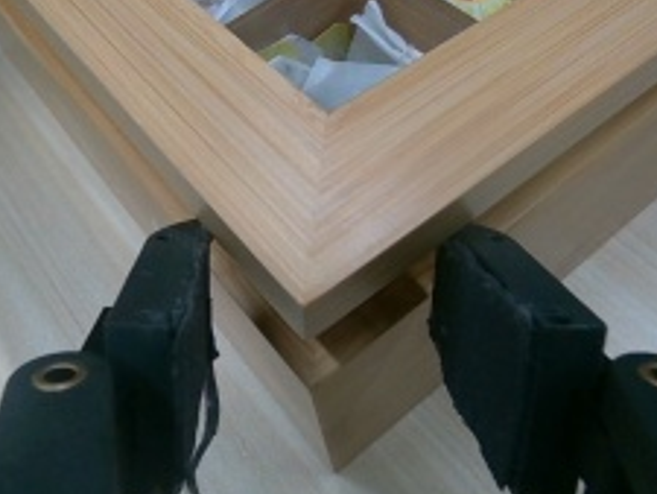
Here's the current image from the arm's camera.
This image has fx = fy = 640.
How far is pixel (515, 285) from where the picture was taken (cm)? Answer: 8
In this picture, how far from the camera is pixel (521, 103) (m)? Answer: 0.10
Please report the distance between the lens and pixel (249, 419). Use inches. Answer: 7
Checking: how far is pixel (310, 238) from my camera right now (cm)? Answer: 9
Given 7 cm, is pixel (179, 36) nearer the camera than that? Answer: no
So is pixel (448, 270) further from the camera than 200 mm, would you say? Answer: no
